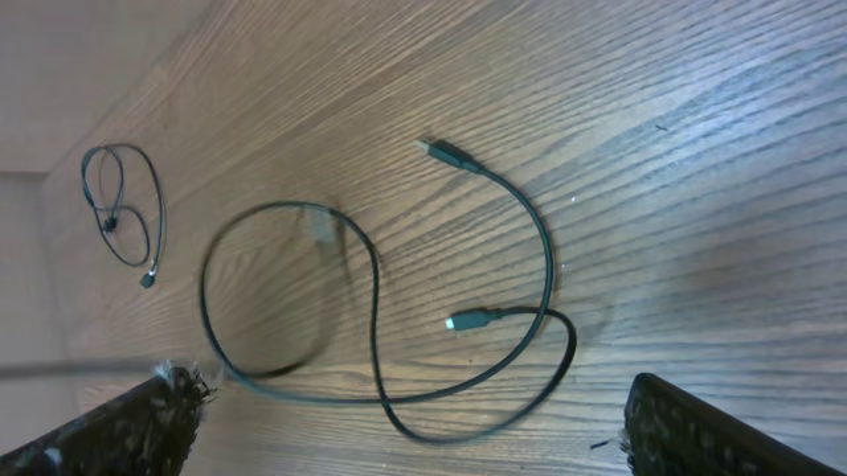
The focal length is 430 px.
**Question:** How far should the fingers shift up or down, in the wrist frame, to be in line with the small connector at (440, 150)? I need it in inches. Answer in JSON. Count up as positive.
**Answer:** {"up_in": 0.1}

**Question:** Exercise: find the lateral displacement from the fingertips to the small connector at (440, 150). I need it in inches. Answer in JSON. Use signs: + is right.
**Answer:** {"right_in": 0.5}

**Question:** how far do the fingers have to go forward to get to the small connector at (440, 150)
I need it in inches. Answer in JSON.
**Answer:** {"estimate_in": 8.7}

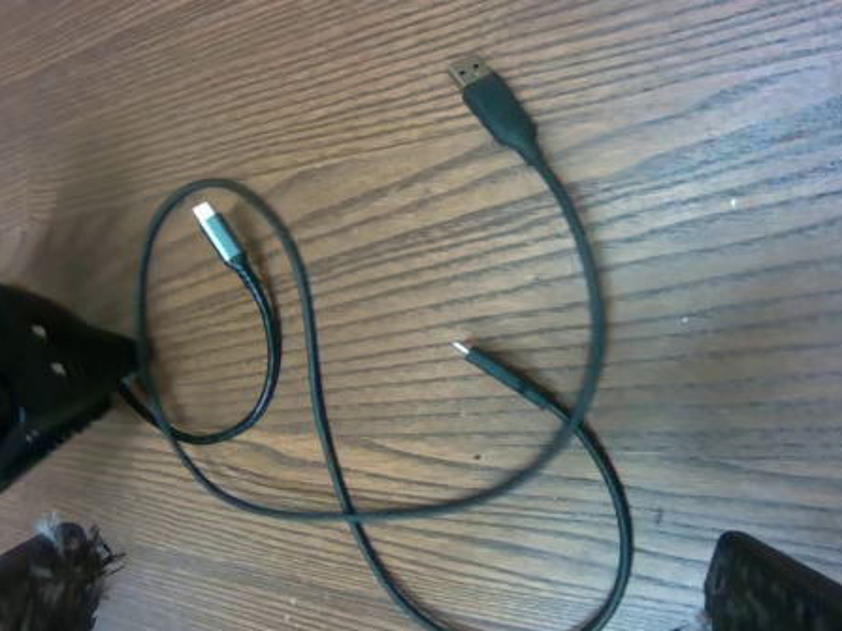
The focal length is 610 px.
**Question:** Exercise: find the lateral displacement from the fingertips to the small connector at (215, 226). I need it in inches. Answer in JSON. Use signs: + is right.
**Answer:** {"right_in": -3.7}

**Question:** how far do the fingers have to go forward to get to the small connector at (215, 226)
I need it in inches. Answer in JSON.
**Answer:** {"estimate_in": 8.4}

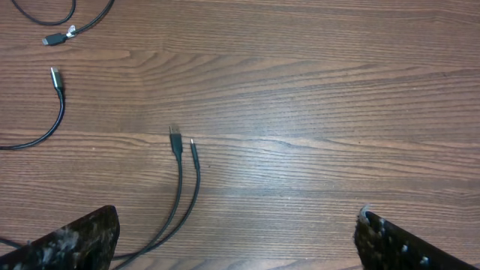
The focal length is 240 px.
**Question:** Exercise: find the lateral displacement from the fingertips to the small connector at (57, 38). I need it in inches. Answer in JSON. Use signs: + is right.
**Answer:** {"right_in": -10.4}

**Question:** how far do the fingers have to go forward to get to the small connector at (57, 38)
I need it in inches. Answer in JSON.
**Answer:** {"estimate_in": 11.9}

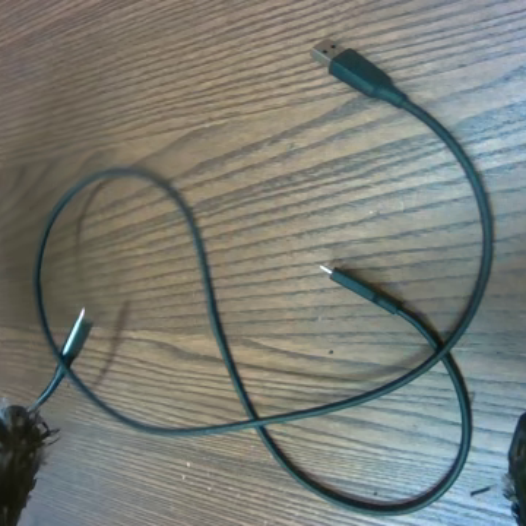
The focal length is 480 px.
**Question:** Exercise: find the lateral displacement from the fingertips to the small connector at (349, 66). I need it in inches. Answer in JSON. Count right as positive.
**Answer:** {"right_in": 1.2}

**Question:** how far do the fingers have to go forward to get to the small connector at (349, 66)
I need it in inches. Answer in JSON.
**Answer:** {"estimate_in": 6.5}

